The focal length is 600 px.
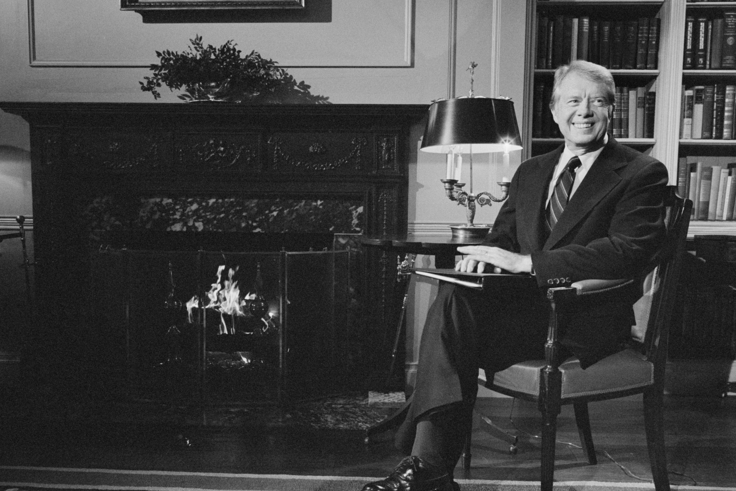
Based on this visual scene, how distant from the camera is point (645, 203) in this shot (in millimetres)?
1589

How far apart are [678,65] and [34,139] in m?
2.95

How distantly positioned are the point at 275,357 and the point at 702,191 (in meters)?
2.16

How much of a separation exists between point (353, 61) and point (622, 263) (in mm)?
1684

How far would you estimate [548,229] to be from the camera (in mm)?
1736

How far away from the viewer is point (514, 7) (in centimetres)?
269

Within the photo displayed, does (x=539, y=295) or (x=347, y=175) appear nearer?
(x=539, y=295)

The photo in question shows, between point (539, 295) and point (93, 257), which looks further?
point (93, 257)

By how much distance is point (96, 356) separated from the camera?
8.82 ft

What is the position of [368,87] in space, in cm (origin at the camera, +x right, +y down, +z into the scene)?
(0, -73, 277)

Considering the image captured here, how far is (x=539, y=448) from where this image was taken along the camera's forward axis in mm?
2109

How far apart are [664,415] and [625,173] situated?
1393 mm

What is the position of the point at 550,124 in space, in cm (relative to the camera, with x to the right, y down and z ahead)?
(87, -58, 288)

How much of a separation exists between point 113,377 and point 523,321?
1945mm

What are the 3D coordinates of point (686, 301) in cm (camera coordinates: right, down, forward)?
(149, 26, 282)

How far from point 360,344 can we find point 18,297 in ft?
5.46

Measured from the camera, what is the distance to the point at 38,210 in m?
2.69

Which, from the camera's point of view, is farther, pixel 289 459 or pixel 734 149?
pixel 734 149

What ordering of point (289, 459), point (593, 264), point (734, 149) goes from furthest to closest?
point (734, 149)
point (289, 459)
point (593, 264)

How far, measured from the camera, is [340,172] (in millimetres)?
2663

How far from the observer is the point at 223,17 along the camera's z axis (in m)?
2.76

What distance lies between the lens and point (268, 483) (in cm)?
177

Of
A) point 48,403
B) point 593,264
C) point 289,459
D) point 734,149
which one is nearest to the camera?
point 593,264
